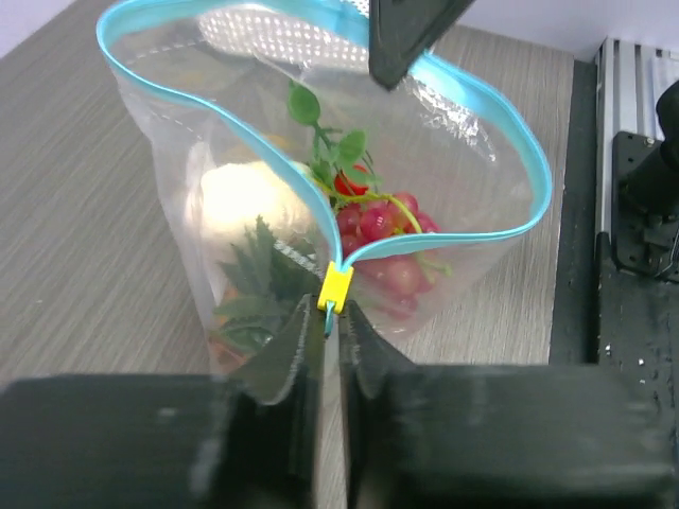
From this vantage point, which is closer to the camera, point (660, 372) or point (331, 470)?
point (331, 470)

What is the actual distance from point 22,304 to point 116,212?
11.4 centimetres

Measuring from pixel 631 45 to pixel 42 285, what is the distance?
80.4 centimetres

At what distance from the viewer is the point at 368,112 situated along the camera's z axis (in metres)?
0.231

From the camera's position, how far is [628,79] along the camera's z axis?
0.562 metres

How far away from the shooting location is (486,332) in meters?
0.369

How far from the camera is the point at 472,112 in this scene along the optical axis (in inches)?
8.09

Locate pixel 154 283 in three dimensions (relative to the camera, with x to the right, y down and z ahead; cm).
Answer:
(-16.8, 2.4, 37.5)

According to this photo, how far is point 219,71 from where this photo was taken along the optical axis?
21.5 centimetres

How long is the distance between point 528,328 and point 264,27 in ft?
1.052

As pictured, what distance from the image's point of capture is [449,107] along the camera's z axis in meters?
0.211

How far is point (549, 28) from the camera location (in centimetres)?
61.5

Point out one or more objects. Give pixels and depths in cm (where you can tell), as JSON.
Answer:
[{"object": "cream radish", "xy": [239, 195]}, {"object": "teal zipper", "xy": [499, 118], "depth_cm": 19.6}, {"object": "yellow slider", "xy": [336, 287], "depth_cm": 13.3}]

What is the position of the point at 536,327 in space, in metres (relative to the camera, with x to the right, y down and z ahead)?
(0.177, 0.063, 0.374)

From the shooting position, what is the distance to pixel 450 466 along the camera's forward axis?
0.099 feet

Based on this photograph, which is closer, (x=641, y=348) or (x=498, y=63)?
(x=641, y=348)

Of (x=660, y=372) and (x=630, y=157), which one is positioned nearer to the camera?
(x=660, y=372)

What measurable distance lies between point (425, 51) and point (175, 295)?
0.289 m
